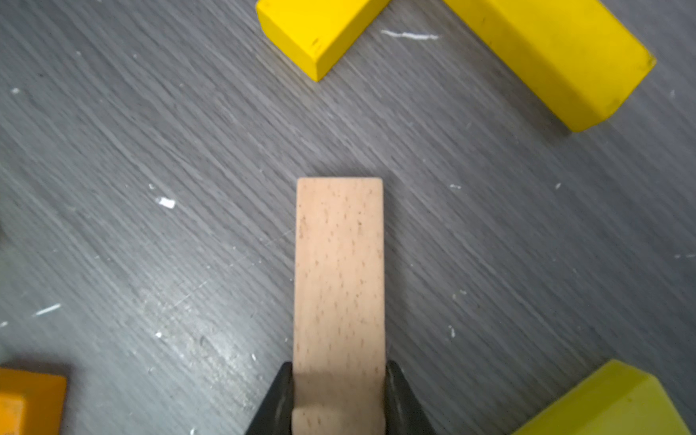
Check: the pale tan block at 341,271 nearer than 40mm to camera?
No.
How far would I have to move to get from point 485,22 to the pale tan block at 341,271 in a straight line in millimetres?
About 102mm.
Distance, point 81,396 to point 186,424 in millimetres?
About 40mm.
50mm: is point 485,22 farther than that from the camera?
Yes.
